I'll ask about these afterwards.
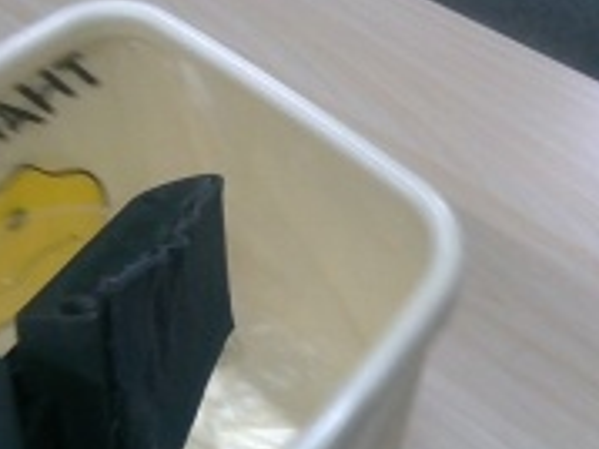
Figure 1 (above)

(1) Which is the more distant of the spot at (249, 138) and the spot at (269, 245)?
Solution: The spot at (269, 245).
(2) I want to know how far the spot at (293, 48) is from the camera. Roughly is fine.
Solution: Approximately 454 mm.
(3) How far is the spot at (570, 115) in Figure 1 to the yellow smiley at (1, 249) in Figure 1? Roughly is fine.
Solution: Approximately 307 mm.
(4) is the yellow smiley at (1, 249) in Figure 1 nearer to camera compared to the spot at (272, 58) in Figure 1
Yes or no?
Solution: Yes.
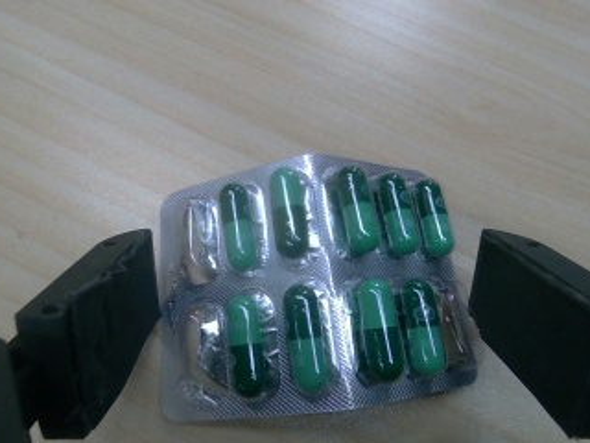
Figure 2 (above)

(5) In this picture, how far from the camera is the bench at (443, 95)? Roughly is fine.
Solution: Approximately 132 mm.
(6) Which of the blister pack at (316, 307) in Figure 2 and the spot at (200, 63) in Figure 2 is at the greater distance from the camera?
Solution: The spot at (200, 63) in Figure 2.
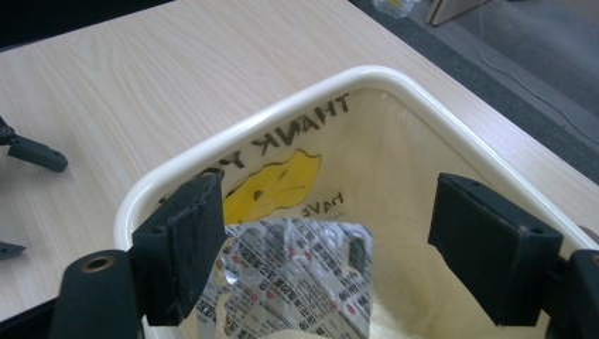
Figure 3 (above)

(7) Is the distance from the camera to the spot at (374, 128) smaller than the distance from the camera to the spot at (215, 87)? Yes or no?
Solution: Yes.
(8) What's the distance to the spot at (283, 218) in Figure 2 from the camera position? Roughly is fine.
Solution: Approximately 91 mm.
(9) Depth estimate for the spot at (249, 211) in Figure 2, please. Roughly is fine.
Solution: Approximately 92 mm.
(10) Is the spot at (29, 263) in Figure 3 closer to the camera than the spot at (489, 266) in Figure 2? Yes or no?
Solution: No.
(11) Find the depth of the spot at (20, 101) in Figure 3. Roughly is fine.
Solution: Approximately 319 mm.
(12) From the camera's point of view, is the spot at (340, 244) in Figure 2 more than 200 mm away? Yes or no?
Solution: No.
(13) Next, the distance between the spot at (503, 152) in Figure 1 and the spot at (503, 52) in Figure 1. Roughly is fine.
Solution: Approximately 86 mm.
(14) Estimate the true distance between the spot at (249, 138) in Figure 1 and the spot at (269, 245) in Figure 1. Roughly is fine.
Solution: Approximately 57 mm.
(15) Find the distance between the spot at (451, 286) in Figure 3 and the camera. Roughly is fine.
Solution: Approximately 205 mm.
